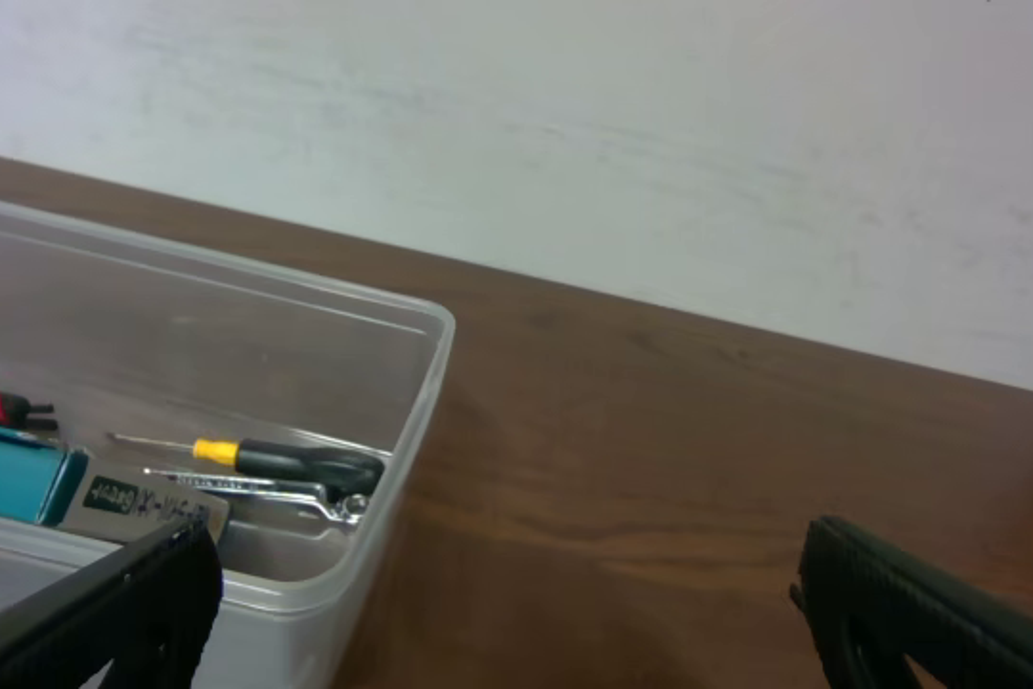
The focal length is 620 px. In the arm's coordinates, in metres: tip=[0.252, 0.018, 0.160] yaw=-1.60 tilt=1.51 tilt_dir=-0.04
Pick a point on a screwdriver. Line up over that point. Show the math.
Screwdriver: at (284, 460)
Going straight down, the gripper lands: below the image
Error right in the image ≈ -0.090 m
Error up in the image ≈ 0.186 m
Image right, in the arm's axes = (cos(yaw), sin(yaw)) = (cos(-1.60), sin(-1.60)) = (-0.029, -1.000)
Image up, in the arm's axes = (-sin(yaw), cos(yaw)) = (1.000, -0.029)
Move = error right × image right + error up × image up = -0.090 × (-0.029, -1.000) + 0.186 × (1.000, -0.029) = (0.189, 0.085) m
New position = tip + move = (0.252, 0.018) + (0.189, 0.085) = (0.441, 0.103) m
Distance to move = √(0.189² + 0.085²) = 0.207 m
Already lined up (within 0.02 m)? 0.207 ≥ 0.02, so no
